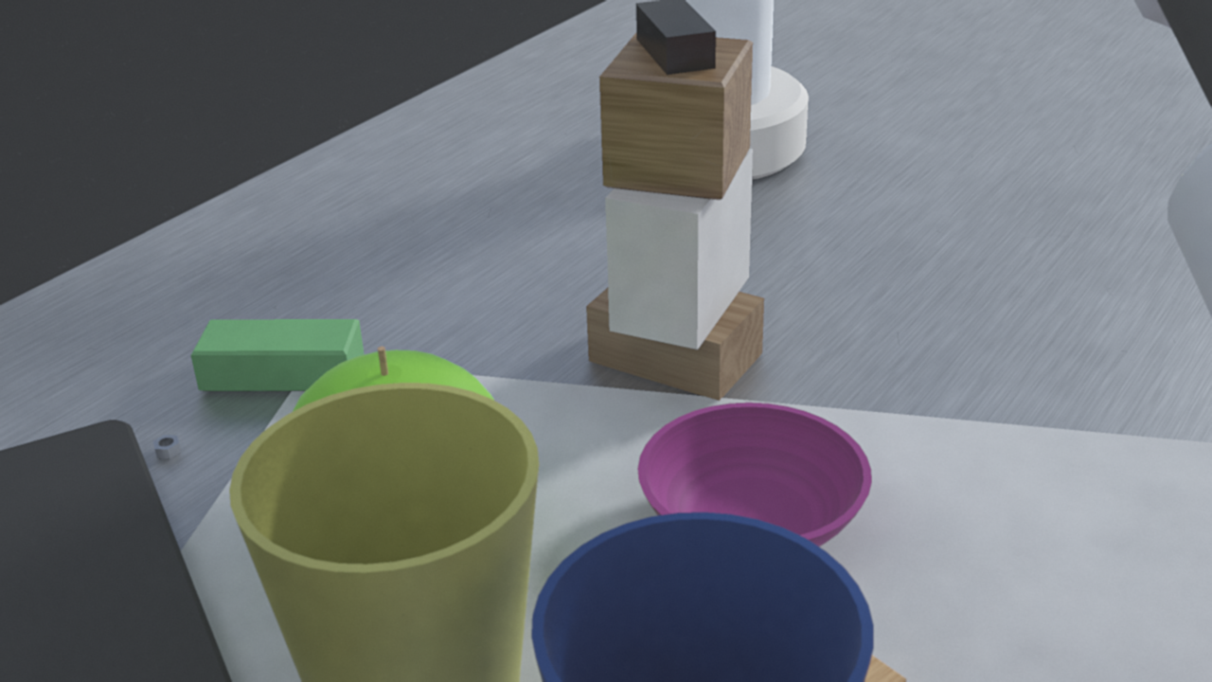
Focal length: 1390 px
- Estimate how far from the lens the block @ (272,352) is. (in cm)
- 58.2 centimetres
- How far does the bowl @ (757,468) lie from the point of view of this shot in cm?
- 52.8 centimetres
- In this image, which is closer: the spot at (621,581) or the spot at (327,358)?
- the spot at (621,581)
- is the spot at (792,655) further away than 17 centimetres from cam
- yep
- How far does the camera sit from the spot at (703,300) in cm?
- 55.4 centimetres
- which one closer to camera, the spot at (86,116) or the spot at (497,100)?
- the spot at (497,100)
